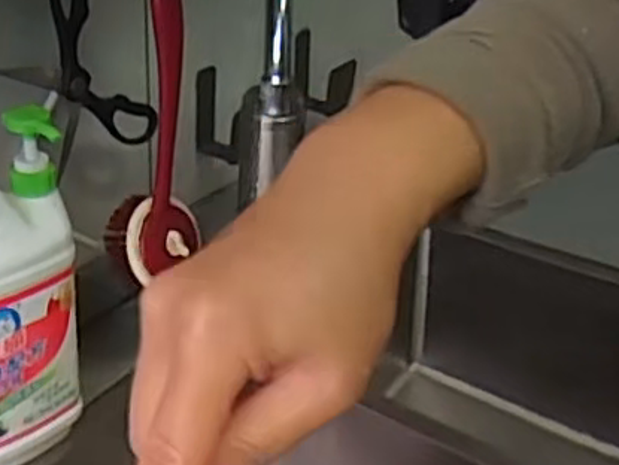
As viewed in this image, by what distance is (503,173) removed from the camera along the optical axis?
1.071ft

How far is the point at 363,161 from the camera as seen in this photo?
0.30 meters

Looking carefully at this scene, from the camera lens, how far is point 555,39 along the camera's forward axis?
344 mm

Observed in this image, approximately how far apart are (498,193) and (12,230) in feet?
1.23

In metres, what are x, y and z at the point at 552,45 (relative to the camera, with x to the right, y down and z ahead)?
(0.086, -0.068, 0.341)

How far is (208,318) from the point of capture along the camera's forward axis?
246mm

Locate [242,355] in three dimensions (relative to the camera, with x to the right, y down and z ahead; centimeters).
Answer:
(-1.8, 3.2, 24.7)

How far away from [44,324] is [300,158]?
38.7 cm

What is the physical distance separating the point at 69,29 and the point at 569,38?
44.0cm

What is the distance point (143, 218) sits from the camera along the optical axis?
72.1 cm

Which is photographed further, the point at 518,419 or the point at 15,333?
the point at 518,419

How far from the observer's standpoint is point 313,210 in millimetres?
285

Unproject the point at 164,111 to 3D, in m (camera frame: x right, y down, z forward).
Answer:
(-0.116, -0.098, 0.724)

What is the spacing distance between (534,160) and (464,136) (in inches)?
1.21

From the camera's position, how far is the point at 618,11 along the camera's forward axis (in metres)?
0.35

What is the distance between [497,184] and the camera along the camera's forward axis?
32.8cm

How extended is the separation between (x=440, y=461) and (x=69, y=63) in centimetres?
45.0

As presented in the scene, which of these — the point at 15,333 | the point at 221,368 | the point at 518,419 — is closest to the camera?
the point at 221,368

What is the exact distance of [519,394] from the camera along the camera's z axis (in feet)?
3.59

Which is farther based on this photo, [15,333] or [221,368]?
[15,333]

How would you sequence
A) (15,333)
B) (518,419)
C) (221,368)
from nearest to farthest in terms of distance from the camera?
(221,368) → (15,333) → (518,419)

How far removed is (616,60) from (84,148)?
0.55 metres
